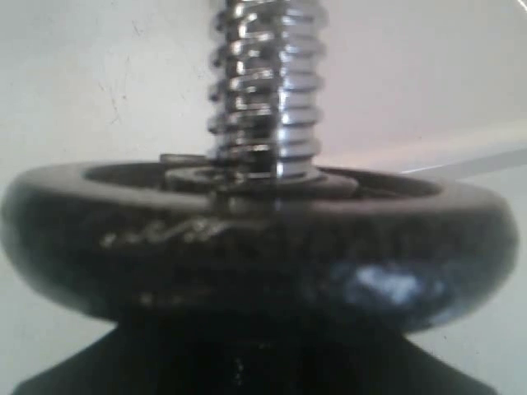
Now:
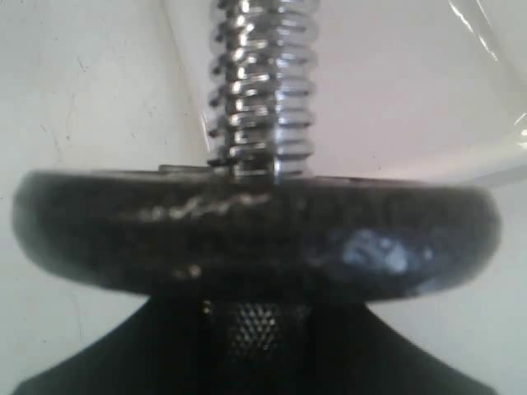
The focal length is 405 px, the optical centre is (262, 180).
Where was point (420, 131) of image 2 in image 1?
[465, 103]
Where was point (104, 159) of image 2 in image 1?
[156, 118]
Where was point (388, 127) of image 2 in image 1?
[433, 98]
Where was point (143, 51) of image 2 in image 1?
[193, 16]
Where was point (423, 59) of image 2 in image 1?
[473, 30]
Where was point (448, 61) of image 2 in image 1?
[498, 33]
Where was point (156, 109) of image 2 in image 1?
[205, 72]
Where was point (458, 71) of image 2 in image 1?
[508, 43]
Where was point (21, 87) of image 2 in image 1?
[81, 48]
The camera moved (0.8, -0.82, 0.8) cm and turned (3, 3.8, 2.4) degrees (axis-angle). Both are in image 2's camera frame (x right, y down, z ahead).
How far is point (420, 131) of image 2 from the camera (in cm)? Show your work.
Match in image 1: (465, 103)
Lens distortion: small
Without the rotation = (465, 103) rotated by (-3, -3.8, -2.4) degrees = (428, 119)
Shift in y = 119 - 131 = -12 px
Pixels from centre = 119 - 180 = -61 px
Depth = (focal length * move down - pixels from centre * move ahead) / shift = (405 * (-0.82) - (-61) * 0.8) / (-12) = (-332.1 - (-48.8)) / (-12) = -283.3 / (-12) = 23.6 cm
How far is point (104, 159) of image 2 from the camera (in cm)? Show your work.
Match in image 1: (156, 118)
Lens distortion: small
Without the rotation = (156, 118) rotated by (-3, -3.8, -2.4) degrees = (125, 144)
Shift in x = 125 - 104 = 21 px
Pixels from centre = 125 - 262 = -137 px
Depth = (focal length * move right - pixels from centre * move ahead) / shift = (405 * 0.8 - (-137) * 0.8) / 21 = (324 - (-109.6)) / 21 = 433.6 / 21 = 20.6 cm
